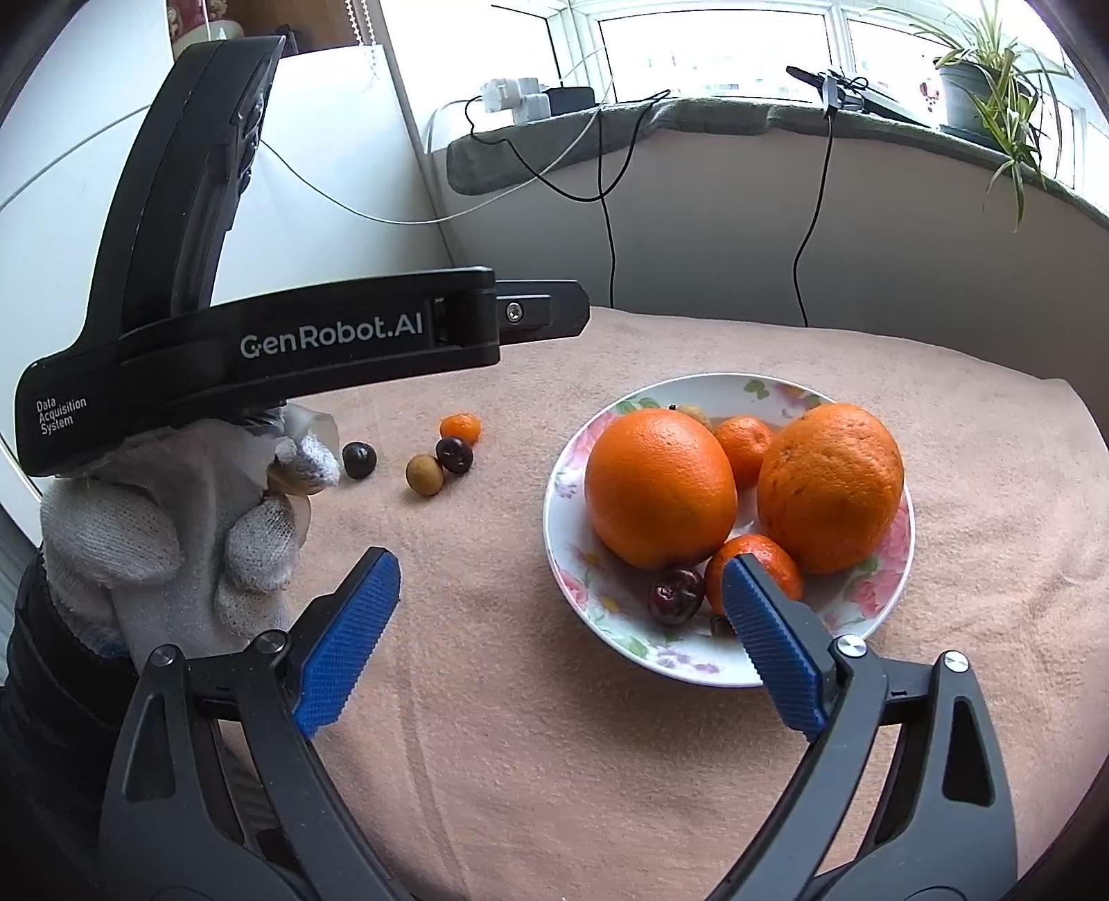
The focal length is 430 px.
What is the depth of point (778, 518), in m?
0.15
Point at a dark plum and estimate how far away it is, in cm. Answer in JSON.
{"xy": [676, 595], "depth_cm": 14.5}
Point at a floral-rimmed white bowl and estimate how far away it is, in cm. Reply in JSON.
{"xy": [606, 592], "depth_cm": 16.6}
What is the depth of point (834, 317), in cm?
40.4
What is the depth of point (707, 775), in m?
0.12
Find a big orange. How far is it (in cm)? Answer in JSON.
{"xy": [660, 486], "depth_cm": 15.3}
